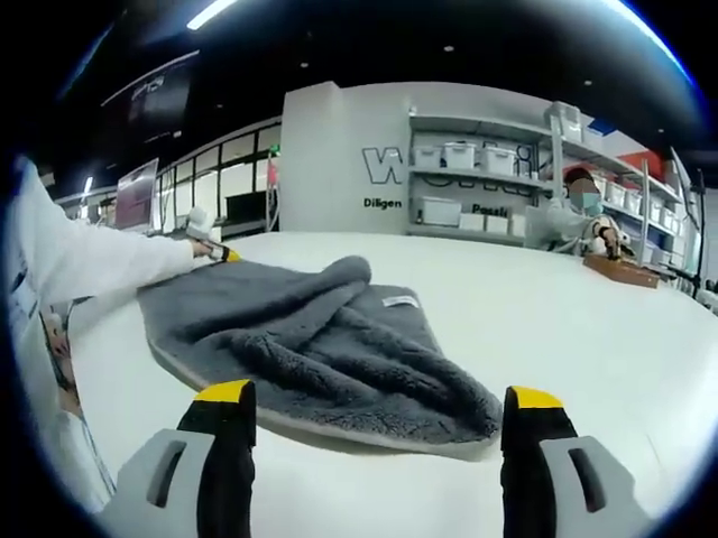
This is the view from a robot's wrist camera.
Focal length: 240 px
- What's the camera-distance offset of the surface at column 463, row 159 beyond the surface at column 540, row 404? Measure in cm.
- 174 cm
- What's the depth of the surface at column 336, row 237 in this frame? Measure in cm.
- 105 cm
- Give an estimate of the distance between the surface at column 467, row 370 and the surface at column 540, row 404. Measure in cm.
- 14 cm
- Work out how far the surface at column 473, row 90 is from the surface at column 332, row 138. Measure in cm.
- 191 cm
